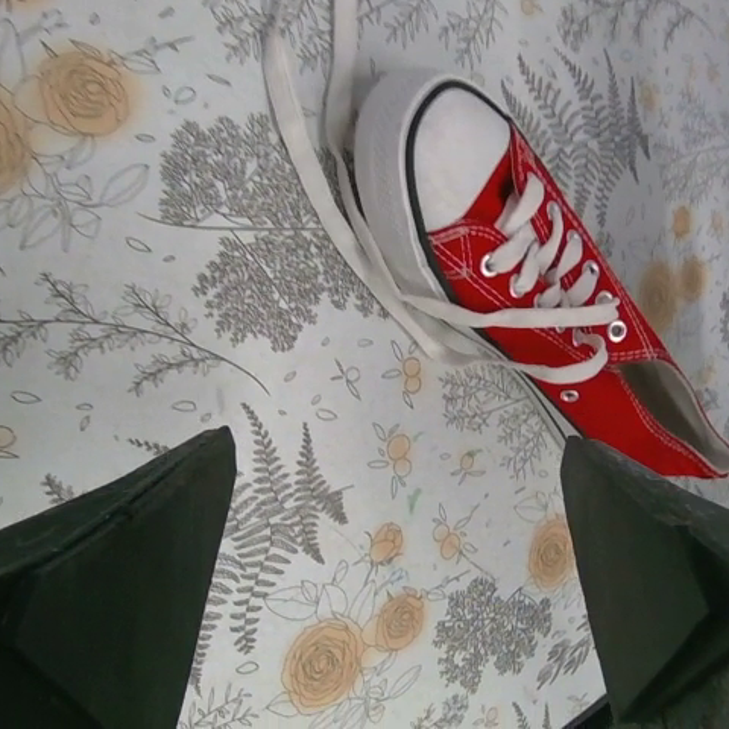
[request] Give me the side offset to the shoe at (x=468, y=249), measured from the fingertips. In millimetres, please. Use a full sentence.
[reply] The arm's lateral step to align the jaws with the shoe at (x=468, y=249) is 26 mm right.
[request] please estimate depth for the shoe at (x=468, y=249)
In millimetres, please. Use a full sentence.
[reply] The distance between the lens and the shoe at (x=468, y=249) is 259 mm.
